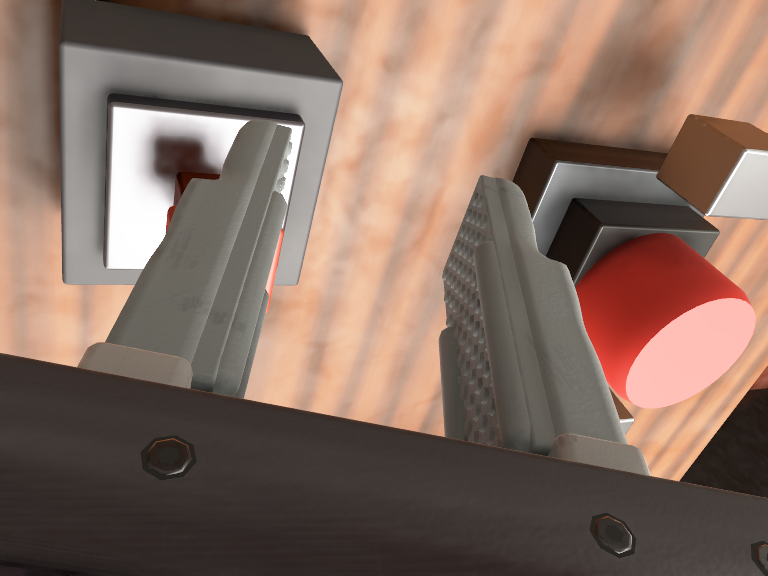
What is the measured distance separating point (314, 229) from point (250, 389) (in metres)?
0.12

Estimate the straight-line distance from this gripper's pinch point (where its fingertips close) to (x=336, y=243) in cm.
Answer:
22.4

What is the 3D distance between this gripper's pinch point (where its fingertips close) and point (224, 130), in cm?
11.4

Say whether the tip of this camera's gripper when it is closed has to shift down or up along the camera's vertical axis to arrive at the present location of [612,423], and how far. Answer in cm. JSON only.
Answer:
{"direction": "down", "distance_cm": 3.8}

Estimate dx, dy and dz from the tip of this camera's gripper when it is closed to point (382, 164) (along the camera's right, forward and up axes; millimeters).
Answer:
(2, 201, 46)

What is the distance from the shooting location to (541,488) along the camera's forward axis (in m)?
0.07

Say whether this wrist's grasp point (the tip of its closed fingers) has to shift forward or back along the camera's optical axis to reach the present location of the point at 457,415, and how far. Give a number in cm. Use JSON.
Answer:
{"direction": "back", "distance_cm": 3.3}

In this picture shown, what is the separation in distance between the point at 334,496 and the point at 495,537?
15 millimetres

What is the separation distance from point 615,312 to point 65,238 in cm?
26.1

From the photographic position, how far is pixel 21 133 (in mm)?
284

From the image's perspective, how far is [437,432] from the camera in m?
0.52

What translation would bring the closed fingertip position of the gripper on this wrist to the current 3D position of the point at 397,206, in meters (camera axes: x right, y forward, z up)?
(0.010, 0.221, 0.026)

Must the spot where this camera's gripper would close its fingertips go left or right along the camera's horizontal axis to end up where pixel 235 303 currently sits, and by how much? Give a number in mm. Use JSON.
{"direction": "left", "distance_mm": 18}

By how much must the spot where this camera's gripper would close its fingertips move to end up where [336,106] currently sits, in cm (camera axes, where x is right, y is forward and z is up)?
(-1.6, 11.2, 5.3)

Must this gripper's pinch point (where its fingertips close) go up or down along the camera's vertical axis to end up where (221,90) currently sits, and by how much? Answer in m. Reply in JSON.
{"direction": "up", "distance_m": 0.053}

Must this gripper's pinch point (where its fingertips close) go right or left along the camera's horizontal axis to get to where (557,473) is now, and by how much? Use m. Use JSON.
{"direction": "right", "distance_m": 0.021}

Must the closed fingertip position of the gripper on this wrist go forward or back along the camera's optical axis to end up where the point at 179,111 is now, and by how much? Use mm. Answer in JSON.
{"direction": "forward", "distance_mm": 83}

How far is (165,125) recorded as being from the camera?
0.24 m

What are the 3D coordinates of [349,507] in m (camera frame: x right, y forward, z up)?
(-0.003, 0.061, -0.020)

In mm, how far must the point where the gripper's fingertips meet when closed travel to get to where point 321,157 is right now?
131
